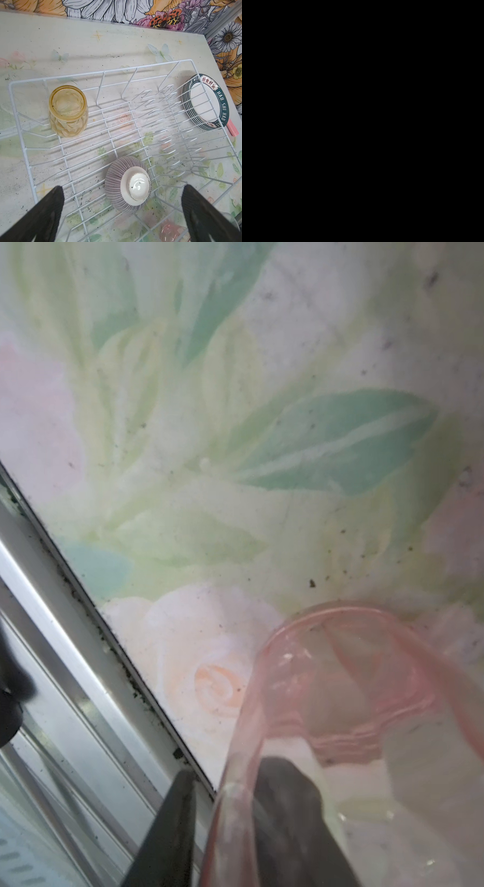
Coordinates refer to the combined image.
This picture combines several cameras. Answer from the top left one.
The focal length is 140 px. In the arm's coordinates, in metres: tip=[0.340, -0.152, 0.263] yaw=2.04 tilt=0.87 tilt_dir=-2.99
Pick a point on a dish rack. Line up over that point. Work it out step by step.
Dish rack: at (92, 142)
Going straight down, the gripper lands at: (84, 178)
Offset right in the picture ~ 0.012 m
Offset up in the picture ~ 0.077 m
Picture right, in the arm's axes = (cos(yaw), sin(yaw)) = (cos(2.04), sin(2.04)) = (-0.452, 0.892)
Picture up, in the arm's axes = (-sin(yaw), cos(yaw)) = (-0.892, -0.452)
Move = offset right * picture right + offset up * picture up = 0.012 * (-0.452, 0.892) + 0.077 * (-0.892, -0.452) = (-0.074, -0.024) m
New position = tip + move = (0.340, -0.152) + (-0.074, -0.024) = (0.266, -0.176) m
Distance to move = sqrt((-0.074)**2 + (-0.024)**2) = 0.078 m
Lined up to begin with (within 0.02 m)? 0.078 >= 0.02, so no
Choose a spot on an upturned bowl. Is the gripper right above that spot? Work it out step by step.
Upturned bowl: at (131, 184)
Going straight down, the gripper lands at: (84, 178)
Offset right in the picture ~ 0.084 m
Offset up in the picture ~ -0.009 m
Picture right, in the arm's axes = (cos(yaw), sin(yaw)) = (cos(2.04), sin(2.04)) = (-0.452, 0.892)
Picture up, in the arm's axes = (-sin(yaw), cos(yaw)) = (-0.892, -0.452)
Move = offset right * picture right + offset up * picture up = 0.084 * (-0.452, 0.892) + (-0.009) * (-0.892, -0.452) = (-0.030, 0.079) m
New position = tip + move = (0.340, -0.152) + (-0.030, 0.079) = (0.310, -0.073) m
Distance to move = sqrt((-0.030)**2 + 0.079**2) = 0.085 m
Lined up (within 0.02 m)? 0.085 >= 0.02, so no
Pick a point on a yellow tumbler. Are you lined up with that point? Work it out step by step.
Yellow tumbler: at (68, 111)
Going straight down, the gripper lands at: (84, 178)
Offset right in the picture ~ -0.047 m
Offset up in the picture ~ 0.104 m
Picture right, in the arm's axes = (cos(yaw), sin(yaw)) = (cos(2.04), sin(2.04)) = (-0.452, 0.892)
Picture up, in the arm's axes = (-sin(yaw), cos(yaw)) = (-0.892, -0.452)
Move = offset right * picture right + offset up * picture up = -0.047 * (-0.452, 0.892) + 0.104 * (-0.892, -0.452) = (-0.072, -0.089) m
New position = tip + move = (0.340, -0.152) + (-0.072, -0.089) = (0.268, -0.241) m
Distance to move = sqrt((-0.072)**2 + (-0.089)**2) = 0.114 m
Lined up (within 0.02 m)? 0.114 >= 0.02, so no
